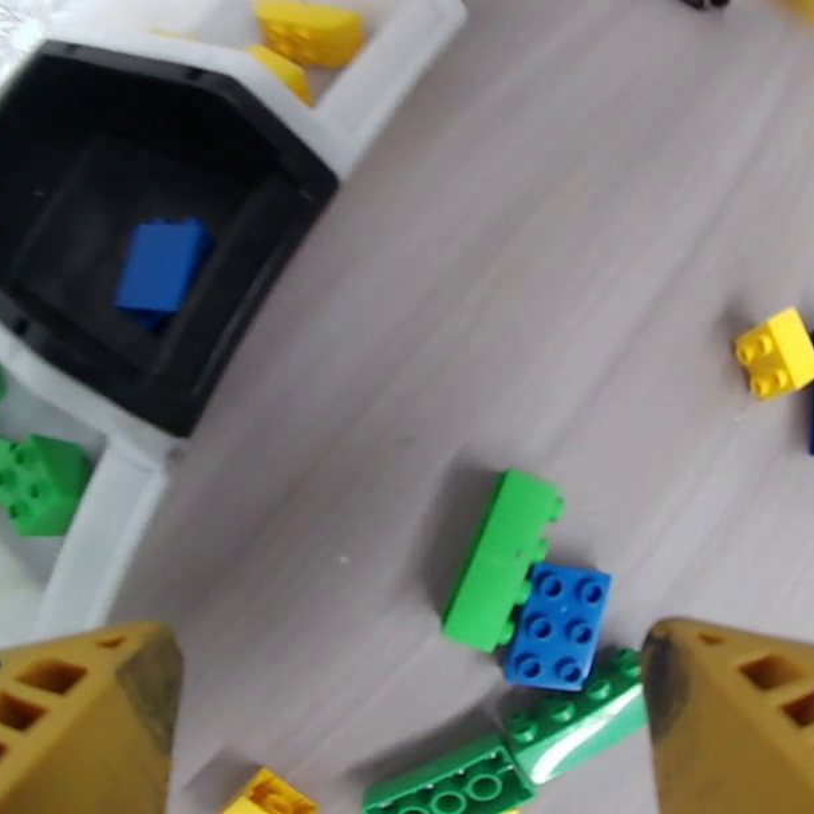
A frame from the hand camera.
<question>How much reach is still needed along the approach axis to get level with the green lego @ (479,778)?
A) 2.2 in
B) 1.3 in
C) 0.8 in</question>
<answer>B</answer>
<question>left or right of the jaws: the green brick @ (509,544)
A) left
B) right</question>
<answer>B</answer>
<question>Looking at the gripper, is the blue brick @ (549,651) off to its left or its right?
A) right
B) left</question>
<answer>A</answer>
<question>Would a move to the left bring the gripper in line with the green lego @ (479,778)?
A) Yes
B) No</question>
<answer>B</answer>
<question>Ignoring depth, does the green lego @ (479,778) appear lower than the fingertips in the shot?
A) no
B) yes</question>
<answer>B</answer>
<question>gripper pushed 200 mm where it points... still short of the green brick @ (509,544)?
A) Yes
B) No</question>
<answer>B</answer>
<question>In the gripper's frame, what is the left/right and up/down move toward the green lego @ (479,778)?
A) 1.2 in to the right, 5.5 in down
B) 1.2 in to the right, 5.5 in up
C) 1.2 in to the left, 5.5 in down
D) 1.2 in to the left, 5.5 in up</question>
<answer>A</answer>
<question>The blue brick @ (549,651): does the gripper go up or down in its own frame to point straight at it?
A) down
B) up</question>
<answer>A</answer>
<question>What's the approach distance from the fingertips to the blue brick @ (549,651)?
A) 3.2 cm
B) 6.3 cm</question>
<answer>B</answer>
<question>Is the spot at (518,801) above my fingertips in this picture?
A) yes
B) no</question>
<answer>B</answer>
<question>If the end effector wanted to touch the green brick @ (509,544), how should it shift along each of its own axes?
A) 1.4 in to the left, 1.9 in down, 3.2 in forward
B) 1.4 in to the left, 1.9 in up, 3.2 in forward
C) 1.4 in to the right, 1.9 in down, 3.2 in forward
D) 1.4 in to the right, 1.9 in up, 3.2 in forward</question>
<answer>C</answer>
